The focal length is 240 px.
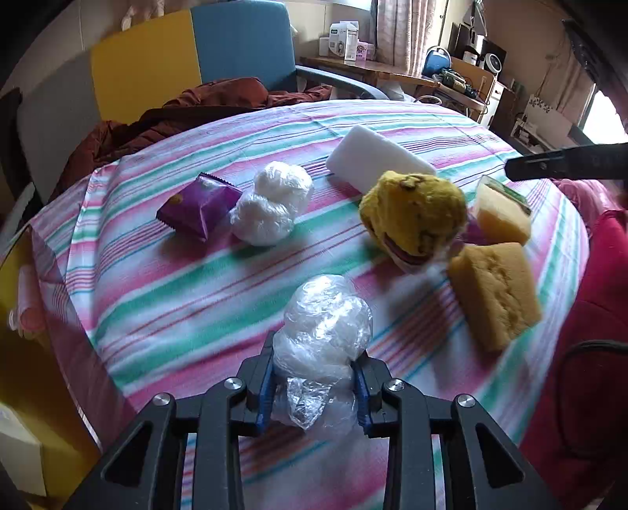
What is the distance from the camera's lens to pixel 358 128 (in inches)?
7.89

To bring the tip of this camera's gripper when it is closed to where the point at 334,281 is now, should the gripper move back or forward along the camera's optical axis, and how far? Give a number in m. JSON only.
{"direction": "back", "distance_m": 0.018}

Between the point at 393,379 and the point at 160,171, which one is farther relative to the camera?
the point at 160,171

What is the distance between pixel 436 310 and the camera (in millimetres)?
145

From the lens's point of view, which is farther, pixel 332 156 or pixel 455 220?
pixel 332 156

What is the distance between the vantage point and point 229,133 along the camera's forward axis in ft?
0.92

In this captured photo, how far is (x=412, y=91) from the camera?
0.91 meters

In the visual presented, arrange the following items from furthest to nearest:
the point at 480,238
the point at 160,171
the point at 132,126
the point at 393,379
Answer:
the point at 132,126 > the point at 160,171 > the point at 480,238 > the point at 393,379

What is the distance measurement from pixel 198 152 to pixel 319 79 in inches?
26.81

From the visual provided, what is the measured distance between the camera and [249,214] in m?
0.15

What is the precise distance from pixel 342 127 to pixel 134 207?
0.957 feet

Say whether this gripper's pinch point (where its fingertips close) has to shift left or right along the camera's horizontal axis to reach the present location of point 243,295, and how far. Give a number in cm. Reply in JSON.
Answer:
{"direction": "left", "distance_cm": 4.2}

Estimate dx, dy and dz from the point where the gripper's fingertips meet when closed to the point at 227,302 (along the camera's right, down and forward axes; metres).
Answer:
(-0.052, -0.018, 0.011)

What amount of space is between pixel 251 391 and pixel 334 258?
112 mm

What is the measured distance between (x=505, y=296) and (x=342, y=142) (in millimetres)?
194

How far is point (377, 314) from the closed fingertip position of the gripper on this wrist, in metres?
0.04

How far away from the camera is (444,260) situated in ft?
0.56

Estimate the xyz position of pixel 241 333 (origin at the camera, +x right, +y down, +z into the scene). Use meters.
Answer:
(-0.040, 0.033, 0.131)

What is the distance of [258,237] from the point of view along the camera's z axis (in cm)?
15.8

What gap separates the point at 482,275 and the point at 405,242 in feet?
0.19

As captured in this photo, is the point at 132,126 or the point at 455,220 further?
the point at 132,126

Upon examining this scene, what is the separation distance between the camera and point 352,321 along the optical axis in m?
0.10

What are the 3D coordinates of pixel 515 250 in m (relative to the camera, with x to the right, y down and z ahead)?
(0.150, -0.018, 0.131)

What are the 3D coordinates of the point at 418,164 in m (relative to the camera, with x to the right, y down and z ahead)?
(0.088, -0.091, 0.172)

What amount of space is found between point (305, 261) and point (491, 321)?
12.9 centimetres

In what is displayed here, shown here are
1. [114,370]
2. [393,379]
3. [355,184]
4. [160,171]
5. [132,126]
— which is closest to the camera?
[393,379]

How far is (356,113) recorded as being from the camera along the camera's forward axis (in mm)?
347
